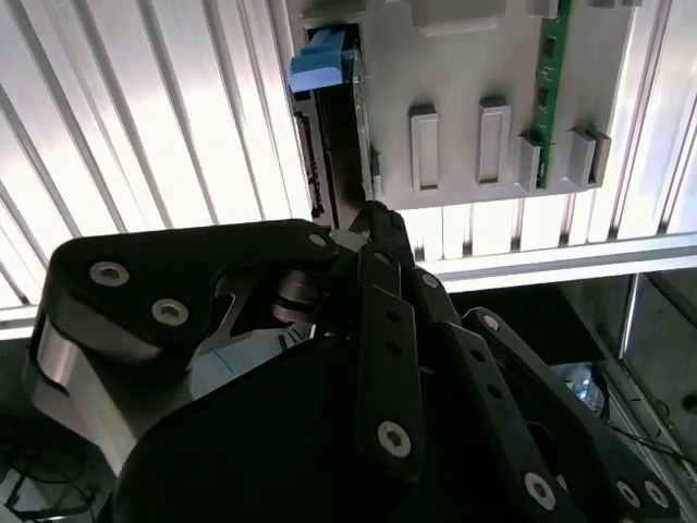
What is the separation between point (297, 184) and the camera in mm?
329

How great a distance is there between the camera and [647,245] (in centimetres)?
35.5

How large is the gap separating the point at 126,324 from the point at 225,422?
22mm

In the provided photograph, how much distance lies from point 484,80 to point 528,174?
0.230 ft

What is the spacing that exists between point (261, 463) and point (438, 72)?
27.3 cm

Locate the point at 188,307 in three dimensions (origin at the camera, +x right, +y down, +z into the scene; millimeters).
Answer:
(-28, 9, 76)

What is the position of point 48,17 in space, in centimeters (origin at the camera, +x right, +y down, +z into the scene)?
(-18.7, -15.1, 26.8)

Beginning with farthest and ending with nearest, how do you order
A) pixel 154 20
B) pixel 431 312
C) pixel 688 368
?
pixel 688 368 → pixel 154 20 → pixel 431 312

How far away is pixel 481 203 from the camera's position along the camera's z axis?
1.098 feet

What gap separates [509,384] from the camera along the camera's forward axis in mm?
104

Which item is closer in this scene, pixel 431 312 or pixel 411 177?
pixel 431 312

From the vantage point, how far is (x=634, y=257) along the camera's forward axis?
0.362m

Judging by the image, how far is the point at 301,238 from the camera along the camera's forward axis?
10.9 cm

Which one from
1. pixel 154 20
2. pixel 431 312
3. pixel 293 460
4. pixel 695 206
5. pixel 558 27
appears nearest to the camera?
pixel 293 460

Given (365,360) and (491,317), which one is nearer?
(365,360)

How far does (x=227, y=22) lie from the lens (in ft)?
0.883

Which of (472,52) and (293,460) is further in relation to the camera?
(472,52)

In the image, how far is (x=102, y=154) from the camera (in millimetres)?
316

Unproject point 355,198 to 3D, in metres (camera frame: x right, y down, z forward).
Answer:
(0.003, -0.023, 0.166)

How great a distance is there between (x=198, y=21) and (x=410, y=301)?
0.812 ft

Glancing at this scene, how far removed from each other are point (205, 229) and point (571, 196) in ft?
1.041

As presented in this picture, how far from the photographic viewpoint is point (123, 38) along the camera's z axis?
274 mm

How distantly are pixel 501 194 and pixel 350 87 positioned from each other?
0.703 ft
